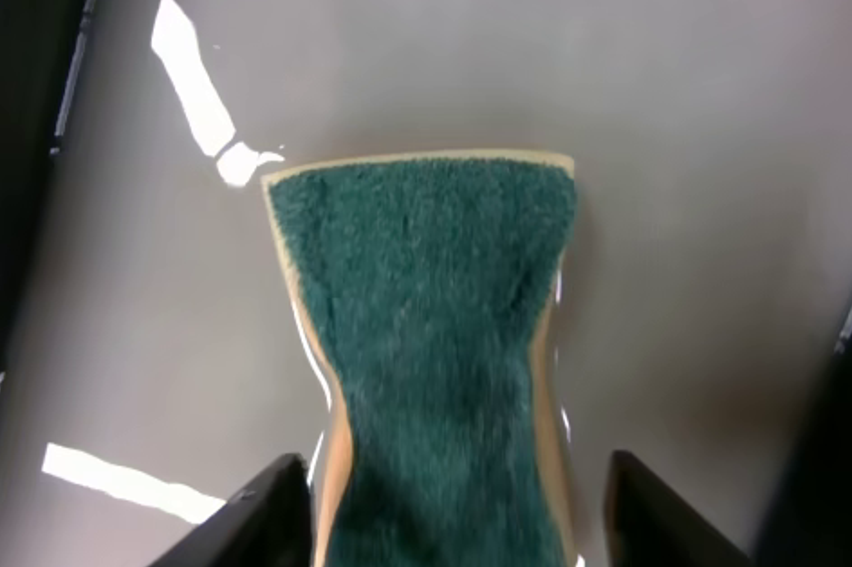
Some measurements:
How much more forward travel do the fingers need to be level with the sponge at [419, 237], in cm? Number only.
2.1
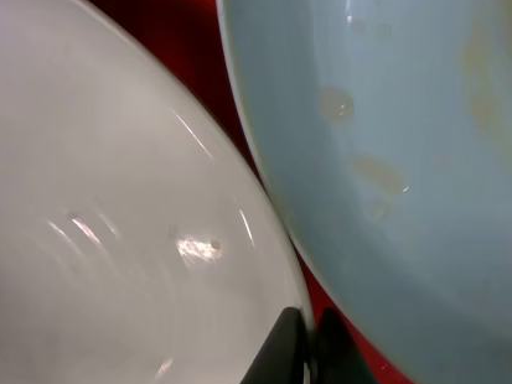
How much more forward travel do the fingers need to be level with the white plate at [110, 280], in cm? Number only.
2.0
